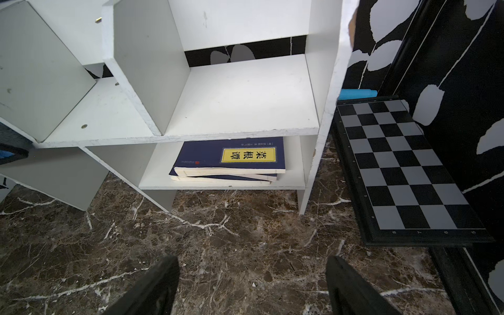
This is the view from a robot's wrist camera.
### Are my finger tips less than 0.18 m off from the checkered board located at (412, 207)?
no

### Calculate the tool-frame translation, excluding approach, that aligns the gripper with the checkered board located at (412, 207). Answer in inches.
12 in to the right, 5 in down

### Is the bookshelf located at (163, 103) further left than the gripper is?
yes

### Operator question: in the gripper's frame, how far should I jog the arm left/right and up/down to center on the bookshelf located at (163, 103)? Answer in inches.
4 in to the left, 2 in up

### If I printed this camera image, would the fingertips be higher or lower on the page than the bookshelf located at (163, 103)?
lower

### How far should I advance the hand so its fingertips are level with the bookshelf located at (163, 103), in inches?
6 in

